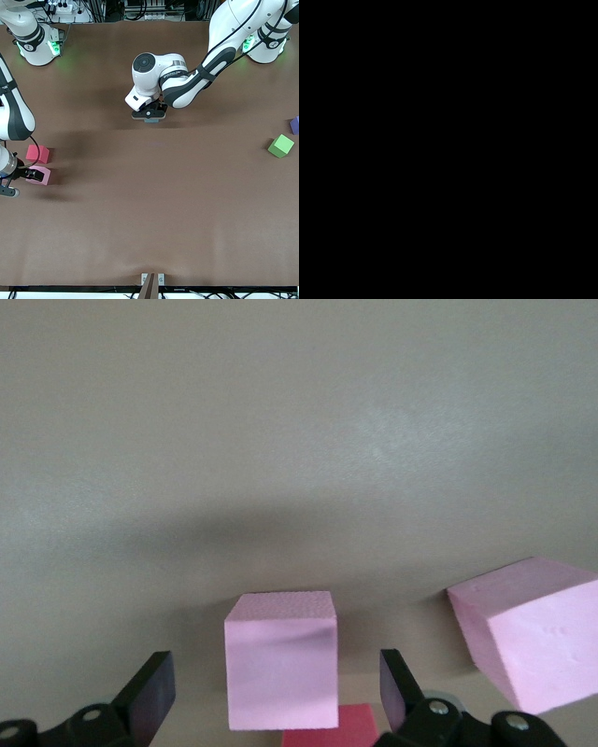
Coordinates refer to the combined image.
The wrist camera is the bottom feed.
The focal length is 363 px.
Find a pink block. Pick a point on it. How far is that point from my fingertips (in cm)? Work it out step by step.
Where the fingertips would meet: at (277, 655), depth ≈ 16.4 cm
Pink block: at (280, 659), depth ≈ 19.1 cm
Forward = object depth − fingertip depth = 19.1 − 16.4 = 2.7 cm
Right of the fingertips ≈ 0.0 cm
Down from the fingertips ≈ 1.2 cm
Total distance = √(forward² + right² + down²) = √(2.7² + 0.0² + 1.2²) = 3.0 cm
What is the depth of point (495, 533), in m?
0.239
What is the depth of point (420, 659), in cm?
25.0
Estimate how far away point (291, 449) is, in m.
0.238
